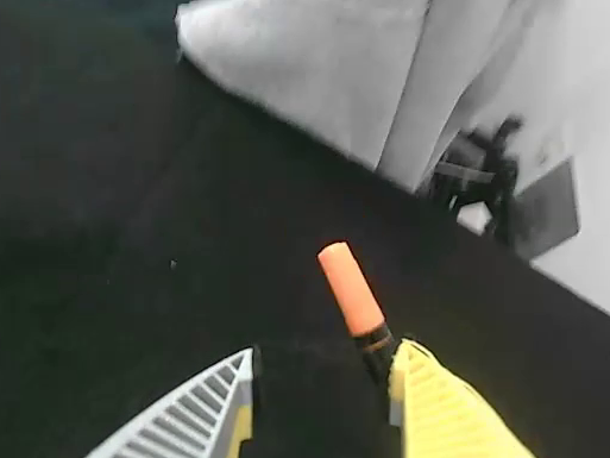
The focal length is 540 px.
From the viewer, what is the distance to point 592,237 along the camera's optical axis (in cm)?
106.1

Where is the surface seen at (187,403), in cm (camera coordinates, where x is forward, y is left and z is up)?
(9.6, 2.1, -3.1)

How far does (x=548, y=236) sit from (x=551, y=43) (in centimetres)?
51.3

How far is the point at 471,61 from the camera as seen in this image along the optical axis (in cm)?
47.9

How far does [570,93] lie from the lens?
133.2 cm

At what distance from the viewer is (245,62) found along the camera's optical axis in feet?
1.513

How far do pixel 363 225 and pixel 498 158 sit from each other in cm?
107.7

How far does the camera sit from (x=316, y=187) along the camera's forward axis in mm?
452

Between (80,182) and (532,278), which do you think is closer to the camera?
(80,182)

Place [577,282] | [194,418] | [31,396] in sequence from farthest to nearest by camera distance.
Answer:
[577,282], [31,396], [194,418]

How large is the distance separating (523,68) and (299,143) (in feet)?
3.791

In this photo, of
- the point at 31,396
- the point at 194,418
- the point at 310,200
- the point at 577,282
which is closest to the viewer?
the point at 194,418

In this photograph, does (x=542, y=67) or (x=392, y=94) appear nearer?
(x=392, y=94)

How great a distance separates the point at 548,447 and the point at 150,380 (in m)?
0.312

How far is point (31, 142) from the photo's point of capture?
0.357 meters

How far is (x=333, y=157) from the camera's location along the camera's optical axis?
0.477 metres

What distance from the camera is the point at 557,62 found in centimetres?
135.5

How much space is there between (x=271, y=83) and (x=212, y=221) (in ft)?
0.508

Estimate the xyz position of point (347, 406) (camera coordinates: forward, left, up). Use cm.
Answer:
(37.2, -2.9, -12.0)

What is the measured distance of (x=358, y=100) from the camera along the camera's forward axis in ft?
1.546

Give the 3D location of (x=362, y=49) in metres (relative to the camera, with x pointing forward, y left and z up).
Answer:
(0.431, -0.046, 0.144)

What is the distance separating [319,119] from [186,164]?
0.144m

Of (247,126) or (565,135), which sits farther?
(565,135)
